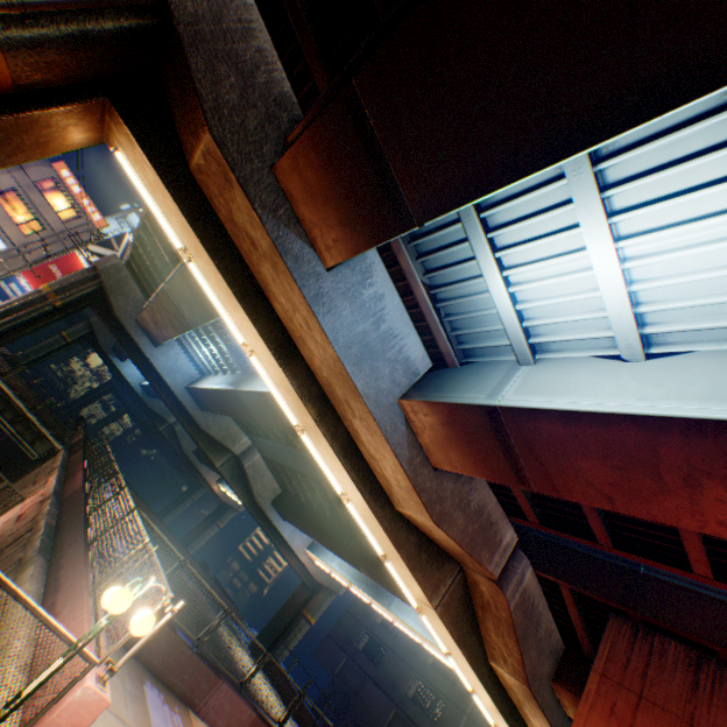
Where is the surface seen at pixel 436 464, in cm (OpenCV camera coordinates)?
(178, 246, 917)

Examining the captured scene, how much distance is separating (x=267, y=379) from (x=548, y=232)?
6.68 meters

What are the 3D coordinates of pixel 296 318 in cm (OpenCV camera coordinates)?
(-143, -96, 792)

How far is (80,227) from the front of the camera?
3227cm

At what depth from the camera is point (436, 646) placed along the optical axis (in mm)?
19940

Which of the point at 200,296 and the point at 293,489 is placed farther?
the point at 293,489

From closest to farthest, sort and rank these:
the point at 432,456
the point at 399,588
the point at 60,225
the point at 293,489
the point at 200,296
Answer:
1. the point at 432,456
2. the point at 200,296
3. the point at 399,588
4. the point at 293,489
5. the point at 60,225

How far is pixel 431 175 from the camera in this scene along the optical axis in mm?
4949

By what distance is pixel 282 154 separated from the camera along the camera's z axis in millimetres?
7032

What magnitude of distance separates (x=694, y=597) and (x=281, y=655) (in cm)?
3129

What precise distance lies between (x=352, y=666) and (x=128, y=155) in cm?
4586

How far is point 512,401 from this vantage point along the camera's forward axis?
21.2 ft

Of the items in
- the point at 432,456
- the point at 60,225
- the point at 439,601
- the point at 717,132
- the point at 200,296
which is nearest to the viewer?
the point at 717,132

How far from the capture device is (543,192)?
5661mm

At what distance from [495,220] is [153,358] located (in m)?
24.9

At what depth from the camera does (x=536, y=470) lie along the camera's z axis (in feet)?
22.6

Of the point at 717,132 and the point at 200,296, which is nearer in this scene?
the point at 717,132

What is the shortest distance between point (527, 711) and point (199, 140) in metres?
18.9

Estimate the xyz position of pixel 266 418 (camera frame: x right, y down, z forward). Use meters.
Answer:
(-4.47, 2.53, 17.08)

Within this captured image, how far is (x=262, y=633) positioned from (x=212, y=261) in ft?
114

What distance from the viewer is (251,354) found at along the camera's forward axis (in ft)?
29.3

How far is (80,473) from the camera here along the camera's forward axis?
16.5 metres

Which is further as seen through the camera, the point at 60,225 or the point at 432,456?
the point at 60,225
